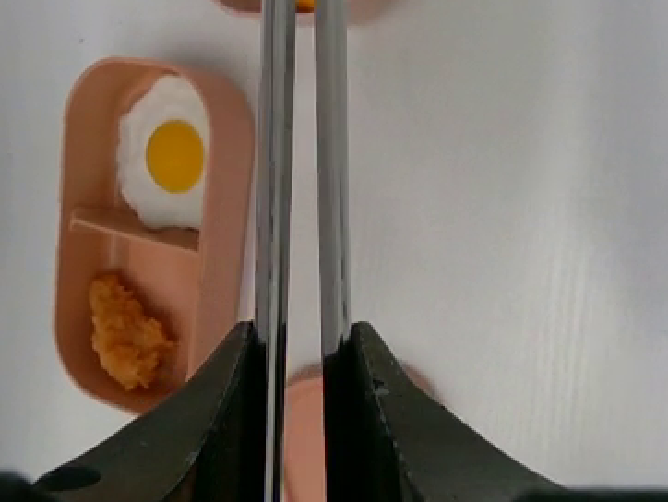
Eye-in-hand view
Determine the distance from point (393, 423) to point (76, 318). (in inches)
14.3 inches

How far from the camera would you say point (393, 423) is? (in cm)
9.2 centimeters

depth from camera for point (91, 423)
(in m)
0.466 meters

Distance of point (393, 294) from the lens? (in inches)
14.1 inches

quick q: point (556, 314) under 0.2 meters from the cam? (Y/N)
N

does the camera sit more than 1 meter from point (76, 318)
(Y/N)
N

